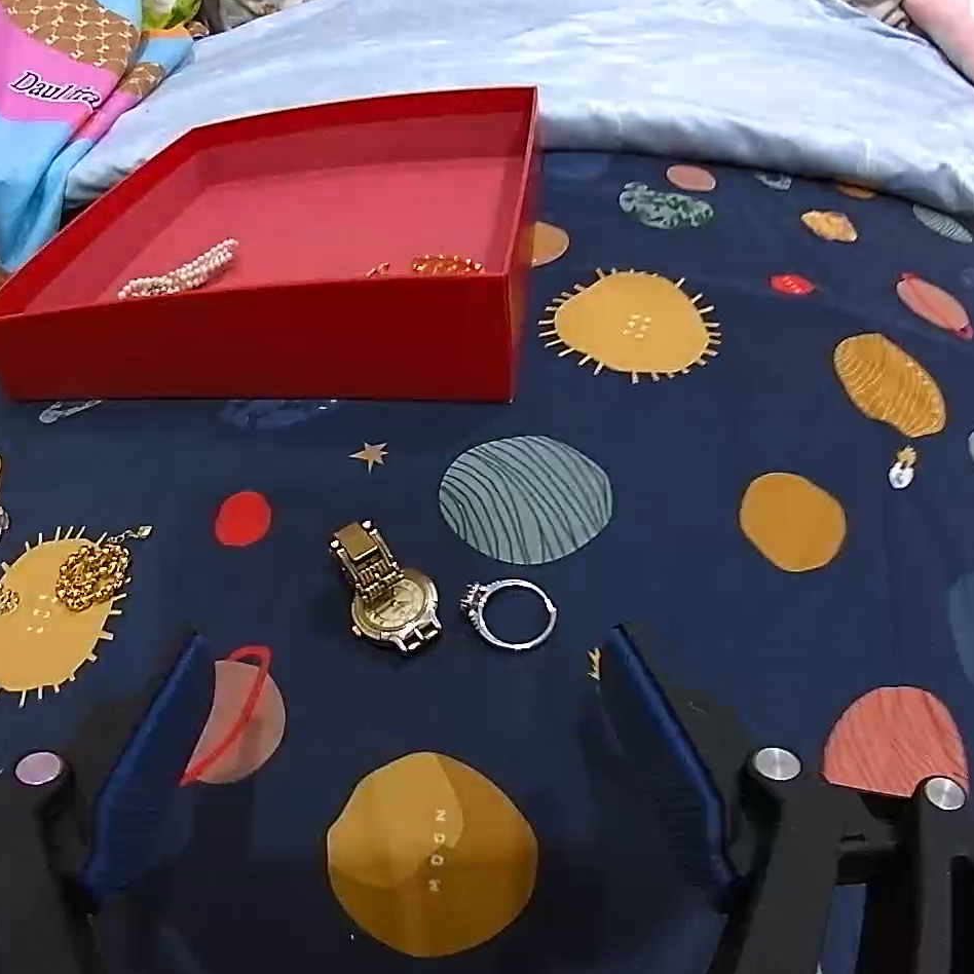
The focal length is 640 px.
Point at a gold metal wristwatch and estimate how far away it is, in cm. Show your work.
Position in the image: (390, 593)
Opposite edges: (369, 521), (406, 651)
Span in pixels = sqrt((406 - 369)**2 + (651 - 521)**2) = 135 px
True span ~ 3.4 cm
Distance from the camera = focal length * true span / span in pixels = 640 * 3.4 / 135 = 16.1 cm
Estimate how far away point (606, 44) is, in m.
0.475
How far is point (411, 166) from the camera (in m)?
0.368
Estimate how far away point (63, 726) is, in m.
0.154
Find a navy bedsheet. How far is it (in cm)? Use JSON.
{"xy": [763, 360], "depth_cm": 20.9}
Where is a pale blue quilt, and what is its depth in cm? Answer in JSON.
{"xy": [663, 53], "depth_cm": 44.7}
